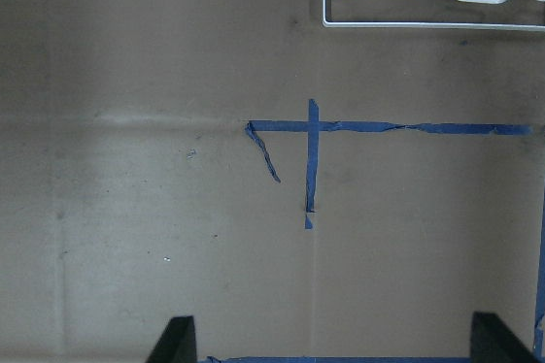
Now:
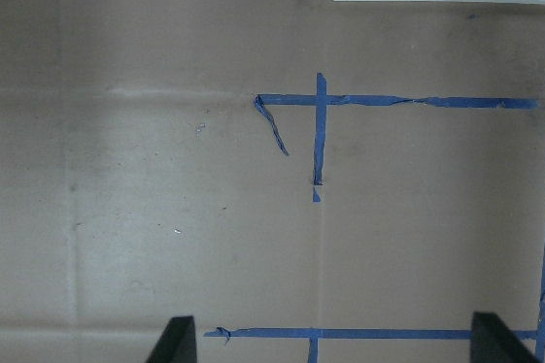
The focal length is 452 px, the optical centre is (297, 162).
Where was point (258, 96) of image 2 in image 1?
[250, 122]
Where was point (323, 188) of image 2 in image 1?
[315, 215]
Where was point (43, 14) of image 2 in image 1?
[30, 39]
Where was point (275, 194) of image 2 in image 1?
[267, 221]
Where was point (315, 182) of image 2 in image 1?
[307, 209]
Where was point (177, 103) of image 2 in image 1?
[167, 129]
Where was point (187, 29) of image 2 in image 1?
[178, 55]
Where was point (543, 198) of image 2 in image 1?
[536, 224]
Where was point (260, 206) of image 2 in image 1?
[252, 233]
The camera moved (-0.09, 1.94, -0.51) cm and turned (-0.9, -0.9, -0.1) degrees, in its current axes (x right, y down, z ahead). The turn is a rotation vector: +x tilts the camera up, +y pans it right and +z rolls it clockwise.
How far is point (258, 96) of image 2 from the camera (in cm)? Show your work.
In image 1: (250, 122)
Lens distortion: small
Without the rotation = (250, 122) rotated by (0.9, 0.9, 0.1) degrees = (257, 115)
Parallax in y = 115 - 96 = 19 px
Pixels from centre = 115 - 162 = -47 px
Depth = (focal length × move down - pixels from centre × move ahead) / parallax = (452 × 1.94 - (-47) × (-0.51)) / 19 = (876.88 - 23.97) / 19 = 852.91 / 19 = 44.9 cm
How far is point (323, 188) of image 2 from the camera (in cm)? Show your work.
In image 1: (315, 215)
Lens distortion: small
Without the rotation = (315, 215) rotated by (0.9, 0.9, 0.1) degrees = (322, 208)
Parallax in y = 208 - 188 = 20 px
Pixels from centre = 208 - 162 = 46 px
Depth = (focal length × move down - pixels from centre × move ahead) / parallax = (452 × 1.94 - 46 × (-0.51)) / 20 = (876.88 - (-23.46)) / 20 = 900.34 / 20 = 45.0 cm
